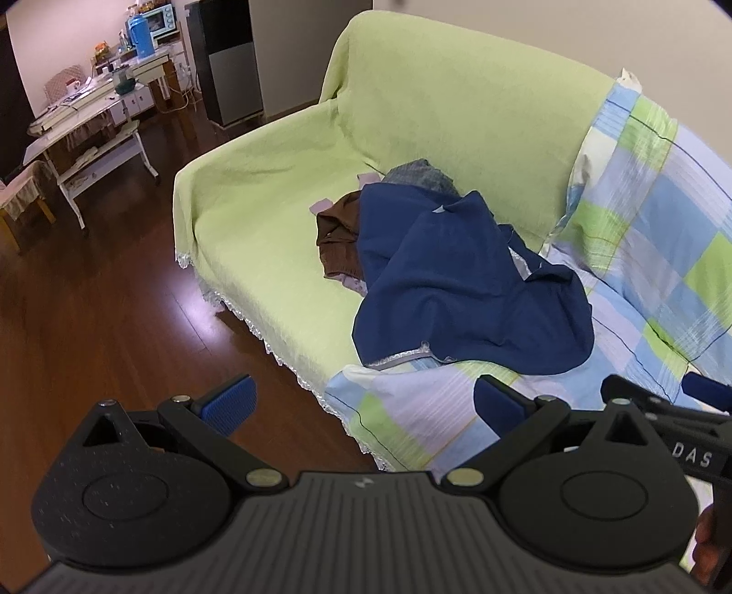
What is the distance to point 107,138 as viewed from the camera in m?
1.61

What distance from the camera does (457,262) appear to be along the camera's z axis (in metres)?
0.68

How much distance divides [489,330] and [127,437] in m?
0.62

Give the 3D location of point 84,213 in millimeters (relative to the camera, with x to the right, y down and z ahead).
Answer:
(-1968, -622, 1672)

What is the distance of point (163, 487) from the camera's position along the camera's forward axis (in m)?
0.05

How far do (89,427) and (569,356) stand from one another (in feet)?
2.27

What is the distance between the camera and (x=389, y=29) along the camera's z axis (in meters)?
0.72

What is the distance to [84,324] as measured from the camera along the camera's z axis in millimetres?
1172

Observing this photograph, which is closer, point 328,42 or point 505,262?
point 505,262

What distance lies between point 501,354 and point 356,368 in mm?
267

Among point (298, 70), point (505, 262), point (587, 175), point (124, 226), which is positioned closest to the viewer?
point (587, 175)

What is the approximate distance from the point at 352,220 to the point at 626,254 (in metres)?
0.65

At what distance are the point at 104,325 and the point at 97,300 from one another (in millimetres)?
188

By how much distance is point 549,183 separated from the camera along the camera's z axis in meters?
0.67

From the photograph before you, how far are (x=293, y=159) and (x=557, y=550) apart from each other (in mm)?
1129

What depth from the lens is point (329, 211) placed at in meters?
0.76

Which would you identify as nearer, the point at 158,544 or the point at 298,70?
the point at 158,544

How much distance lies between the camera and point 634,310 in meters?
0.65

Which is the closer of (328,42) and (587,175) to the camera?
(587,175)

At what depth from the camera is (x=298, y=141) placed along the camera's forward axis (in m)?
1.00

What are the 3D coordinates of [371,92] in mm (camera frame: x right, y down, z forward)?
(3, -641, 895)

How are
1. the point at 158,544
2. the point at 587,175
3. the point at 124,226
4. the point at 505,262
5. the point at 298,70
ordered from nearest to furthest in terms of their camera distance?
1. the point at 158,544
2. the point at 587,175
3. the point at 505,262
4. the point at 124,226
5. the point at 298,70

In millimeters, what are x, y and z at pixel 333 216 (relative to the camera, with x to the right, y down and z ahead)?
(-84, -197, 754)
